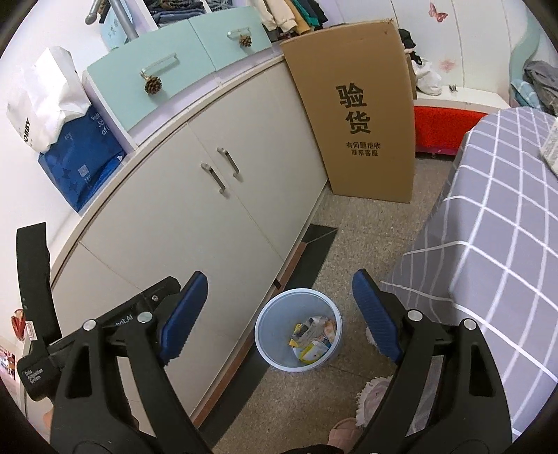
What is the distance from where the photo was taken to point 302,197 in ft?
3.157

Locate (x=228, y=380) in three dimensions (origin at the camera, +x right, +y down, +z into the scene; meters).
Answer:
(-0.216, 0.682, 0.678)

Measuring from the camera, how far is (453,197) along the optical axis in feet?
0.407

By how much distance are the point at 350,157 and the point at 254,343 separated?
3.025 ft

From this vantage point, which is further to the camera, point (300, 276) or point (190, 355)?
point (300, 276)

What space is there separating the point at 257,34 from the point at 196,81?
39.7cm

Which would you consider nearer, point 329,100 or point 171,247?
point 171,247

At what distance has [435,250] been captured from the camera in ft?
0.446

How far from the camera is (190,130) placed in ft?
1.556

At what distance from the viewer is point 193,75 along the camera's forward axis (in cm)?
52.6

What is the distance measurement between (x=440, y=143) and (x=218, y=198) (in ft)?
3.876

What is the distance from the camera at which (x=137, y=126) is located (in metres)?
0.446

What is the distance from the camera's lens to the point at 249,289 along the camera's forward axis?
29.47 inches

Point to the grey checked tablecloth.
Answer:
(495, 244)

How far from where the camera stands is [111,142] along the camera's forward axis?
44.6 centimetres

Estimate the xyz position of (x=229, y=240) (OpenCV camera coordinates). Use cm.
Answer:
(-15.5, 7.6, 64.0)

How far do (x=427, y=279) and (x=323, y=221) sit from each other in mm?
943

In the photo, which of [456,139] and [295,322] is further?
[456,139]
